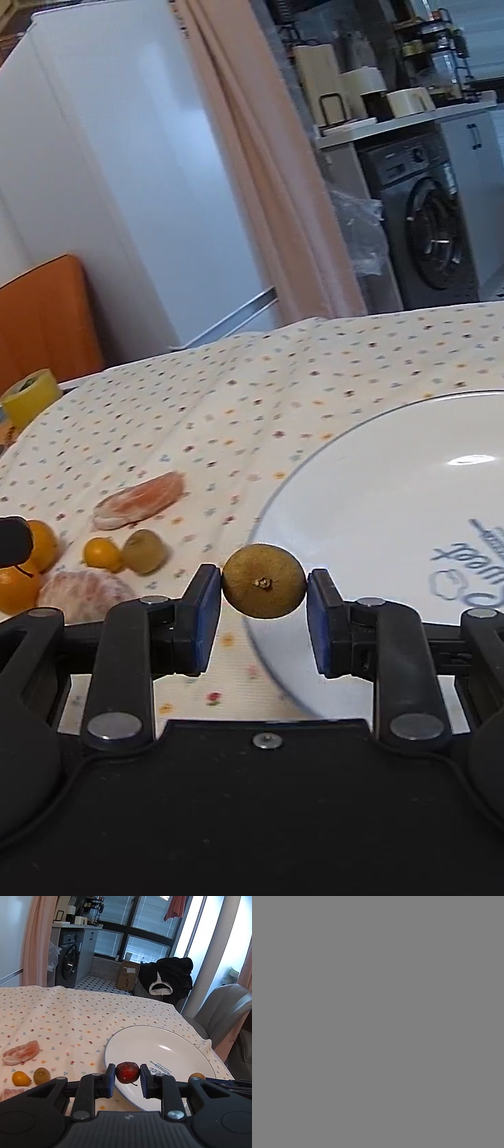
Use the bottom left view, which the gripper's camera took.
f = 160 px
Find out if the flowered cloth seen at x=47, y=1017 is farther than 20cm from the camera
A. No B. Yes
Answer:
B. Yes
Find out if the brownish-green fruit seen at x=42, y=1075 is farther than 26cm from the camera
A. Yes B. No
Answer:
B. No
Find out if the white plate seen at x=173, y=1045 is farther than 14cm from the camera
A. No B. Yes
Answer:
B. Yes
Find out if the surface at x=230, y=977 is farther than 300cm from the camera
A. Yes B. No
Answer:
B. No
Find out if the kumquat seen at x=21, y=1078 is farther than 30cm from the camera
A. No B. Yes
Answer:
A. No
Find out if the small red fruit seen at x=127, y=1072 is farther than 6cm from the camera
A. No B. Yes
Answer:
B. Yes
